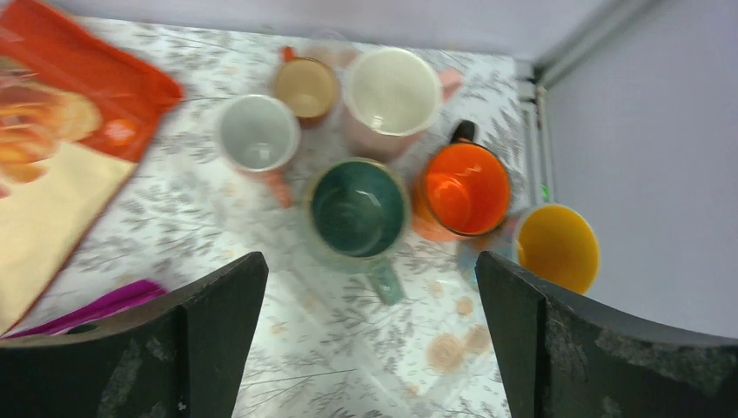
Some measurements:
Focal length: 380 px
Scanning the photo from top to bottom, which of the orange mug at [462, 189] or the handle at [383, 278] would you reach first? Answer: the orange mug
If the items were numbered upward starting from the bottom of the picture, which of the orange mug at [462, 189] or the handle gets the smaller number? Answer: the handle
